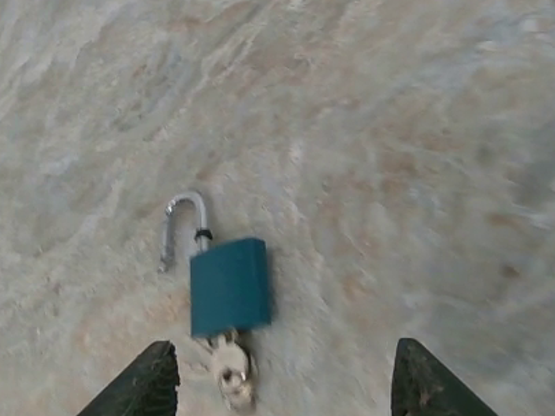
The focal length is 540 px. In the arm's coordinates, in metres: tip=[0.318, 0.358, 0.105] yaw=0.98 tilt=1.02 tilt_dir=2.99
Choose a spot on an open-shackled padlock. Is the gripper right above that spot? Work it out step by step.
Open-shackled padlock: at (229, 286)
Going straight down, the gripper lands at: (455, 389)
Gap right in the picture ≈ -0.079 m
Gap up in the picture ≈ 0.039 m
Picture right, in the arm's axes = (cos(yaw), sin(yaw)) = (cos(0.98), sin(0.98)) = (0.557, 0.830)
Picture up, in the arm's axes = (-sin(yaw), cos(yaw)) = (-0.830, 0.557)
Move = gap right × picture right + gap up × picture up = -0.079 × (0.557, 0.830) + 0.039 × (-0.830, 0.557) = (-0.076, -0.044) m
Goal = tip + move = (0.318, 0.358) + (-0.076, -0.044) = (0.242, 0.314) m
Length of the move = √((-0.076)² + (-0.044)²) = 0.088 m
Lined up (within 0.02 m)? 0.088 ≥ 0.02, so no
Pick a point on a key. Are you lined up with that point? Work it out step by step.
Key: at (229, 368)
Going straight down, the gripper lands at: (455, 389)
Gap right in the picture ≈ -0.083 m
Gap up in the picture ≈ 0.009 m
Picture right, in the arm's axes = (cos(yaw), sin(yaw)) = (cos(0.98), sin(0.98)) = (0.557, 0.830)
Picture up, in the arm's axes = (-sin(yaw), cos(yaw)) = (-0.830, 0.557)
Move = gap right × picture right + gap up × picture up = -0.083 × (0.557, 0.830) + 0.009 × (-0.830, 0.557) = (-0.054, -0.064) m
Goal = tip + move = (0.318, 0.358) + (-0.054, -0.064) = (0.264, 0.294) m
Length of the move = √((-0.054)² + (-0.064)²) = 0.084 m
Lined up (within 0.02 m)? 0.084 ≥ 0.02, so no
